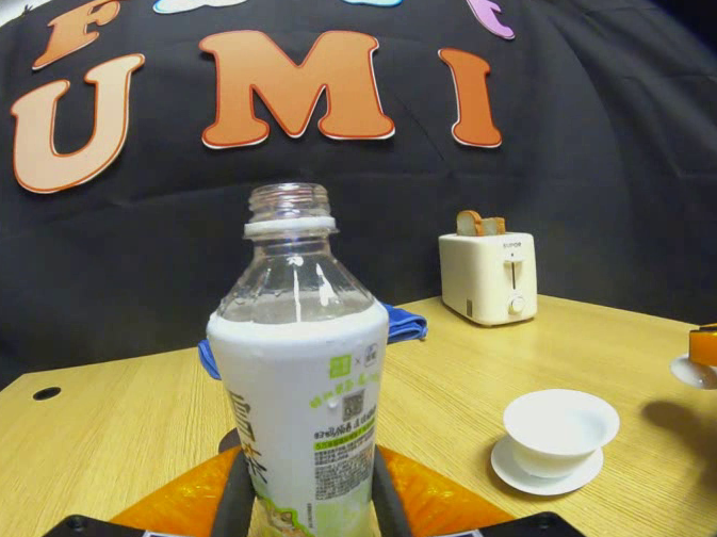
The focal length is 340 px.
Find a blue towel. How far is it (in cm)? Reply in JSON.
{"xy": [406, 322], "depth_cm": 57.2}
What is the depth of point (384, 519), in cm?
9.3
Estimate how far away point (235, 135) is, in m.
0.572
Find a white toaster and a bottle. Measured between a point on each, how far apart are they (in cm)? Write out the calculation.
White toaster: at (486, 261), depth ≈ 52.2 cm
Bottle: at (296, 330), depth ≈ 8.9 cm
Difference across the image ≈ 32.0 cm
Depth difference = 52.2 − 8.9 = 43.3 cm
Straight-line distance = √(difference across the image² + depth difference²) = √(32.0² + 43.3²) = 53.8 cm
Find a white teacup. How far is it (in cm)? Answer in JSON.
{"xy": [561, 423], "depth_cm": 18.9}
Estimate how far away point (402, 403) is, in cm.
36.2
